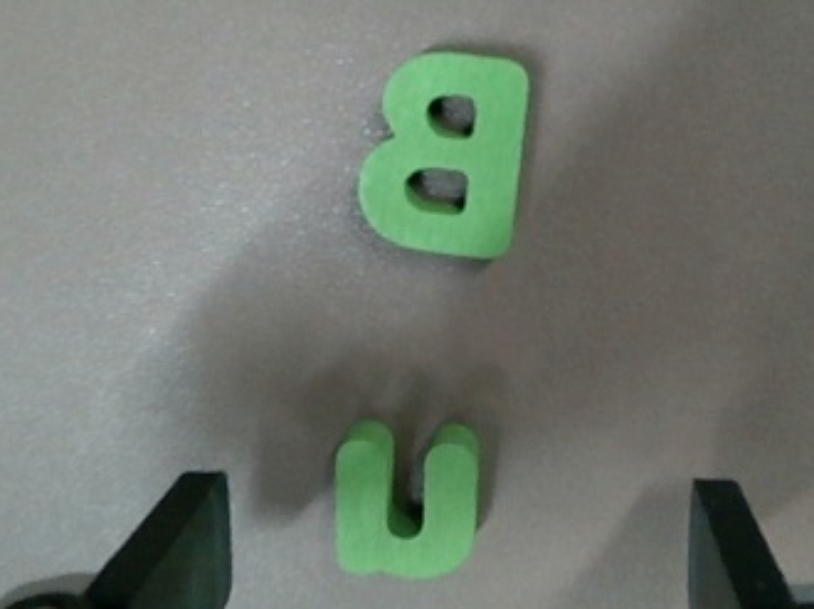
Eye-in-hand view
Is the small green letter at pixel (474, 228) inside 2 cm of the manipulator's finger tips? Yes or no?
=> No.
